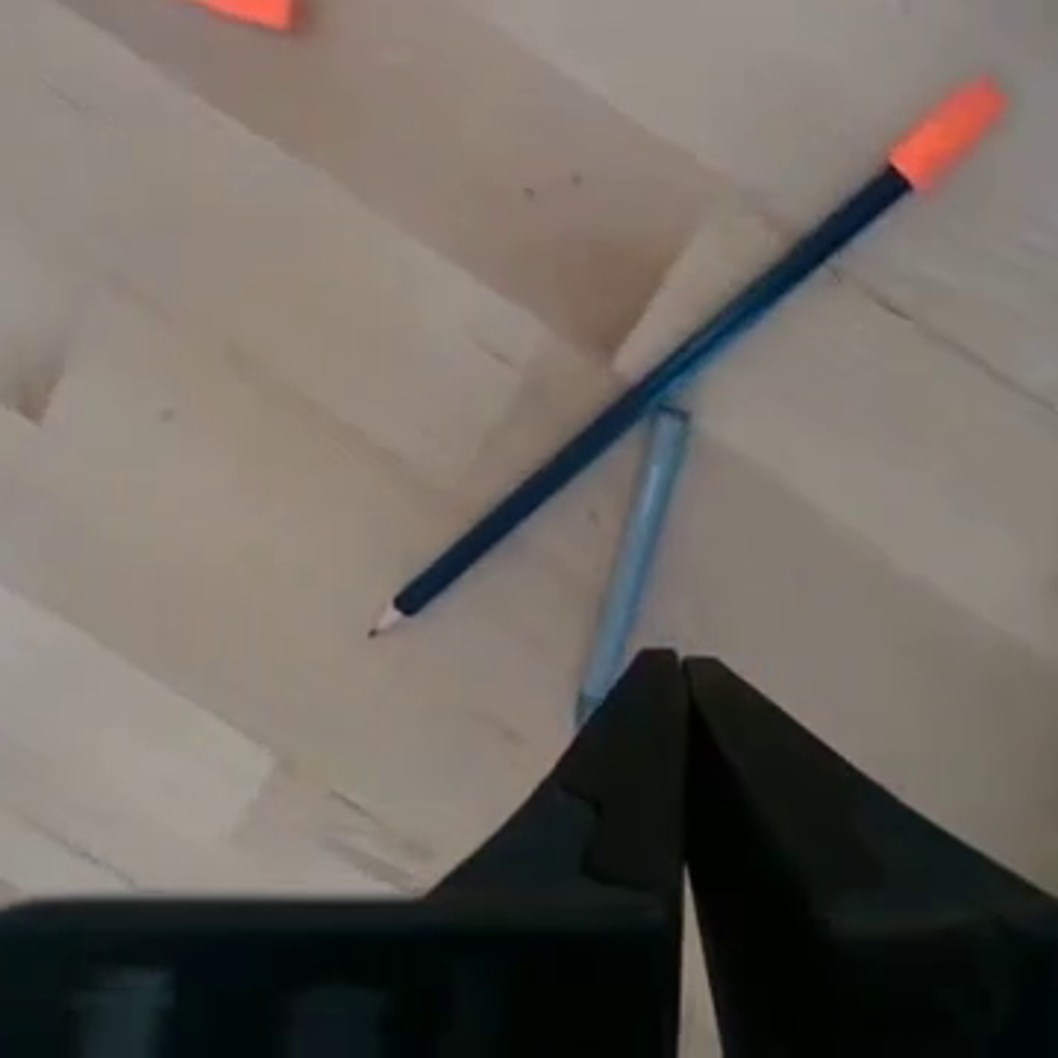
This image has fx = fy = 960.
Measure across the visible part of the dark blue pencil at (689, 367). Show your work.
Real size ≈ 17.7 cm
Endpoints: (417, 613), (997, 90)
Size in the image = √((997 − 417)² + (613 − 90)²) = 781 px
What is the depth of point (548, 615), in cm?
24.2
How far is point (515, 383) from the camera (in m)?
0.225
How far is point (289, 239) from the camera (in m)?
0.223
